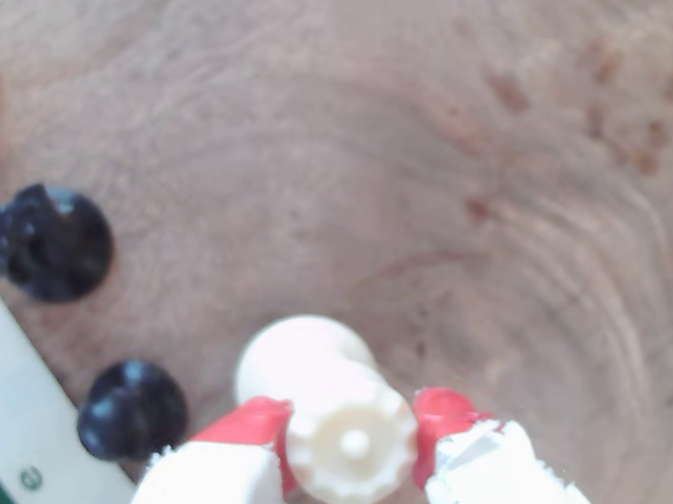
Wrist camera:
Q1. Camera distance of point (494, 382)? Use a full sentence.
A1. From the viewpoint of this photo, point (494, 382) is 155 millimetres away.

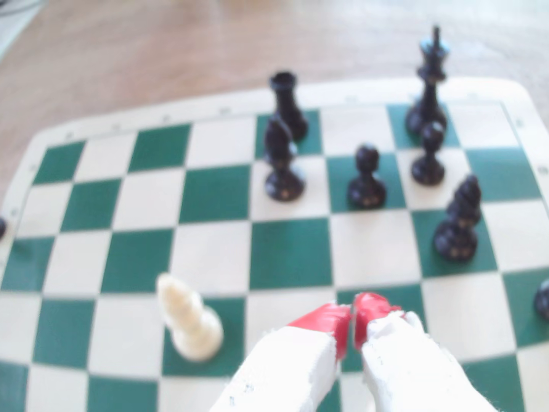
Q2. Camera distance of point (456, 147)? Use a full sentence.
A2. From the viewpoint of this photo, point (456, 147) is 235 millimetres away.

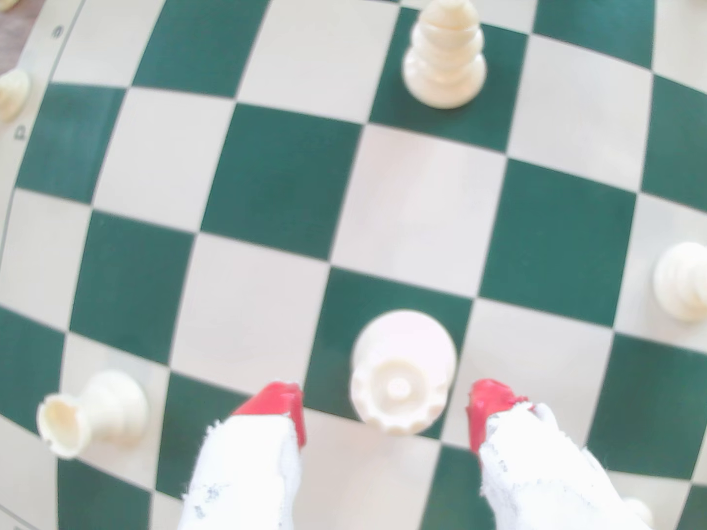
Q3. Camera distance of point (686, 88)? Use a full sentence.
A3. From the viewpoint of this photo, point (686, 88) is 139 millimetres away.

